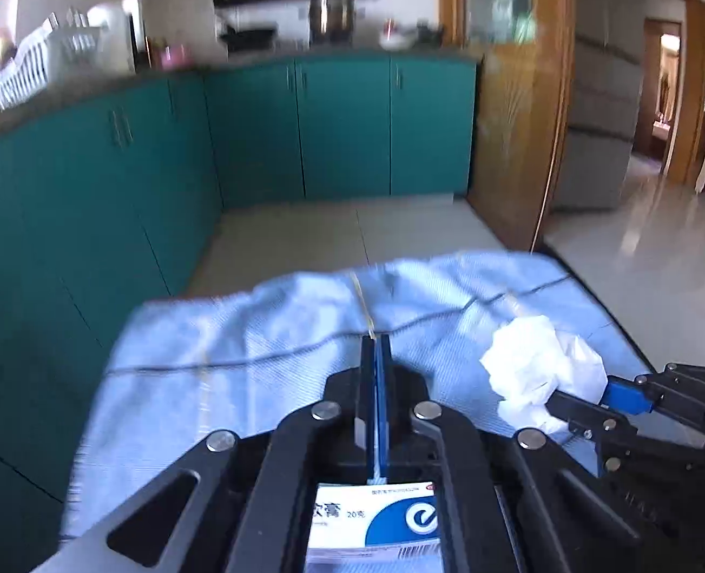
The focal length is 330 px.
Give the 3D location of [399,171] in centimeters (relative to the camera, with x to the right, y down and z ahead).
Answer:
(22.5, -55.6, 153.2)

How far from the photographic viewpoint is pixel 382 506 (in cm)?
15.8

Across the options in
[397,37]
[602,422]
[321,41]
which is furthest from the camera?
[321,41]

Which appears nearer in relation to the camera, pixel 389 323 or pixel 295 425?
pixel 295 425

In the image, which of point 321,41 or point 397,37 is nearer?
point 397,37

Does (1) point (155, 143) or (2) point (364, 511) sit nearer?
(2) point (364, 511)

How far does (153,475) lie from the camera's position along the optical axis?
0.612 ft

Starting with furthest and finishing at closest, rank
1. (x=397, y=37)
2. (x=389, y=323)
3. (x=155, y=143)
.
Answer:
1. (x=397, y=37)
2. (x=155, y=143)
3. (x=389, y=323)

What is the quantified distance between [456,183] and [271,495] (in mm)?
1735

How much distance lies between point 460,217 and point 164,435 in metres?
1.539

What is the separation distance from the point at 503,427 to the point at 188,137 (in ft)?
4.301

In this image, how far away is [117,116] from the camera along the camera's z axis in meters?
0.606

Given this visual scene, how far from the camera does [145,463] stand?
19.3 cm

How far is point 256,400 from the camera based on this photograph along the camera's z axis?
0.814 feet

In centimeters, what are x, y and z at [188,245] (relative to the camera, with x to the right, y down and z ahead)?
(-59.9, -14.0, 109.9)

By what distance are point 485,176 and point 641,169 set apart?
2901 millimetres

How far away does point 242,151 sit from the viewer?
1386 mm

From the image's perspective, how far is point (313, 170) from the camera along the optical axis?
148.9 cm

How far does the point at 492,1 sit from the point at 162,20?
1810 millimetres

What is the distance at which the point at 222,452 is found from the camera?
66 millimetres

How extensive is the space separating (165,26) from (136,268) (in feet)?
5.335

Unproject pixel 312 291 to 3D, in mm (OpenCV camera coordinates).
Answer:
(-40, 6, 333)

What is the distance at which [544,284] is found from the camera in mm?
338
